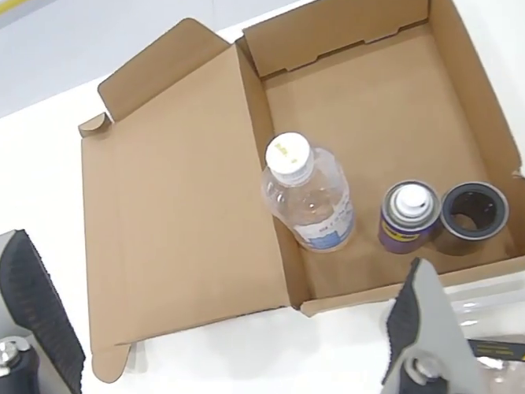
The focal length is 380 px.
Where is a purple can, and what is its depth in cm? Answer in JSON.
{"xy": [411, 207], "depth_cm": 28.5}
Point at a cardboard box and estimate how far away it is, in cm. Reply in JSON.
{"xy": [376, 71], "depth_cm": 43.2}
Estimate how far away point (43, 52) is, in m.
1.912
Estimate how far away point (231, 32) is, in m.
0.508
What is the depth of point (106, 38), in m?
1.775
